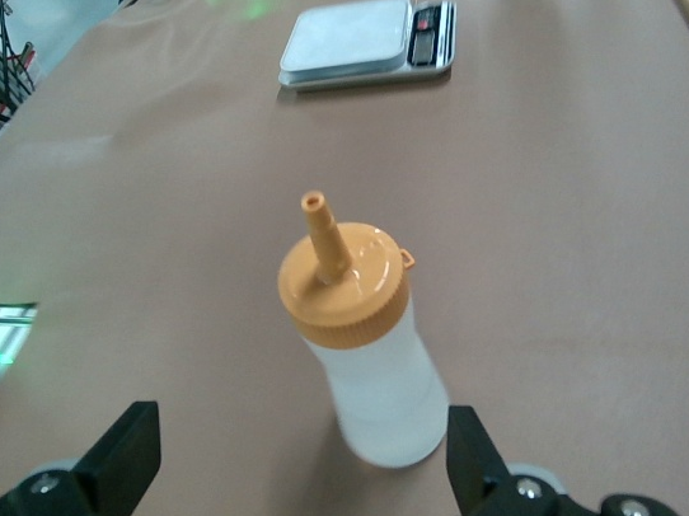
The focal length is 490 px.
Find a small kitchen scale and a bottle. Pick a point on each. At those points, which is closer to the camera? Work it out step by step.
Small kitchen scale: at (383, 40), depth ≈ 55.1 cm
Bottle: at (343, 287), depth ≈ 19.3 cm
Comparison: 19.3 < 55.1
Closer to the camera: bottle
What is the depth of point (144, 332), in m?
0.41
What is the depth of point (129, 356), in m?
0.39
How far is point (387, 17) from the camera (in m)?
0.58
